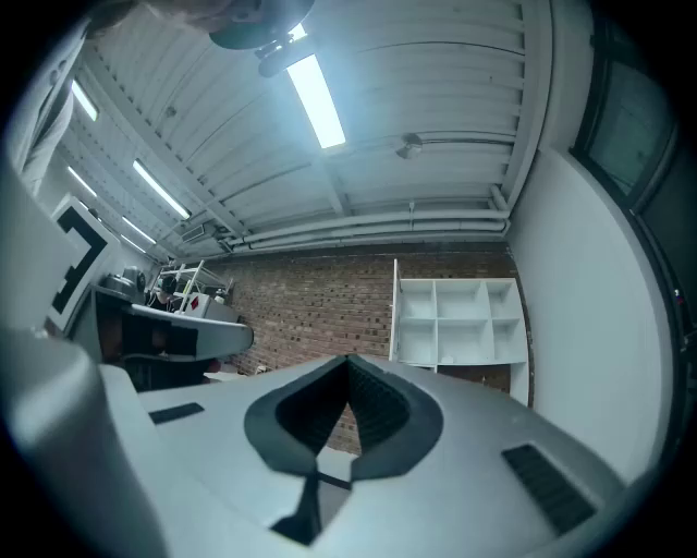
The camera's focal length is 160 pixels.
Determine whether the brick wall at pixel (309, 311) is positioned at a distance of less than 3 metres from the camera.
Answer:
Yes
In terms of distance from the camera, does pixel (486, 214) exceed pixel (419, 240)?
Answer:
No
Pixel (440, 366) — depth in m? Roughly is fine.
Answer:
Roughly 1.1 metres
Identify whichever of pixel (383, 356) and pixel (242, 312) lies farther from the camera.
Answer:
Pixel (242, 312)
